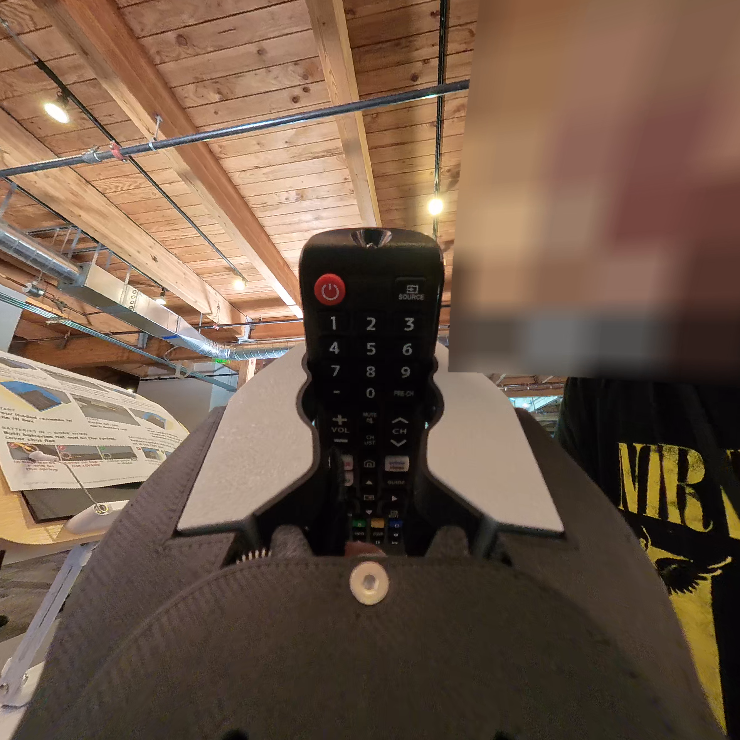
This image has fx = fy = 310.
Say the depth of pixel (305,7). 1.75 m.
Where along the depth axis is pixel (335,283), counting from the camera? 0.10 m.
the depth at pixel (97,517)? 0.30 m.
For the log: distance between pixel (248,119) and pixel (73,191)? 1.68 m.
